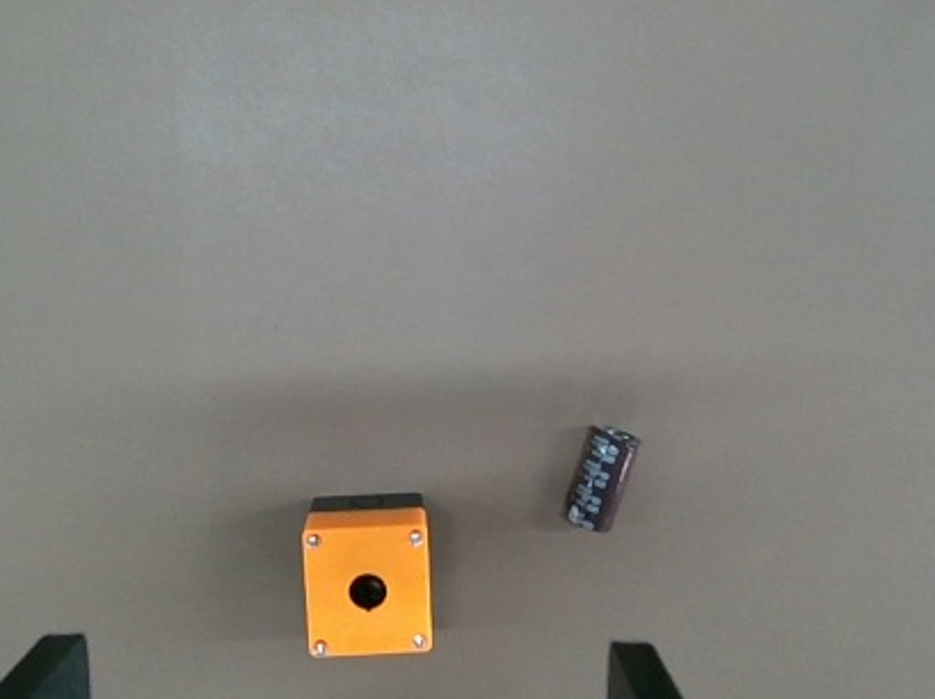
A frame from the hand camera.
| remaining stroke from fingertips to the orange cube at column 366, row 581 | 34.5 cm. |
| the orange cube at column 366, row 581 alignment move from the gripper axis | 1.4 cm left, 12.2 cm down. |
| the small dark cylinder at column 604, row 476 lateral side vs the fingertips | Right. |
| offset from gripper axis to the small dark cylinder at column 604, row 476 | 13.1 cm right, 6.7 cm down. |
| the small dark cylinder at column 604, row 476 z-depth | 54.3 cm. |
